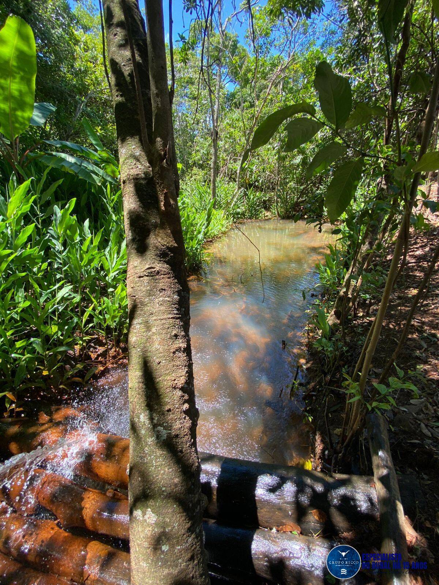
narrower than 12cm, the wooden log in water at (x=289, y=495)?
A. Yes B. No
B. No

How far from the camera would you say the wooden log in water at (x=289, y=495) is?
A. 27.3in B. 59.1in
B. 59.1in

